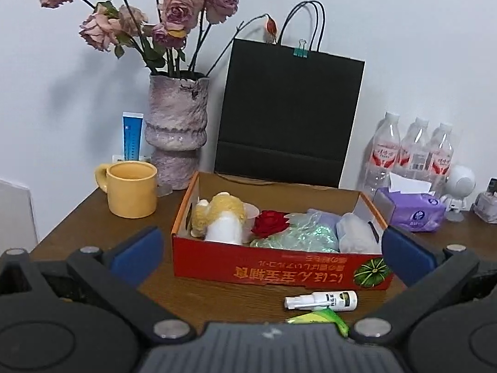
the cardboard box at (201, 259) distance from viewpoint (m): 0.439
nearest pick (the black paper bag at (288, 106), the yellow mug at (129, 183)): yellow mug
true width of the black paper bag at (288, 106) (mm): 251
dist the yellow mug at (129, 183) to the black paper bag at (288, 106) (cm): 32.1
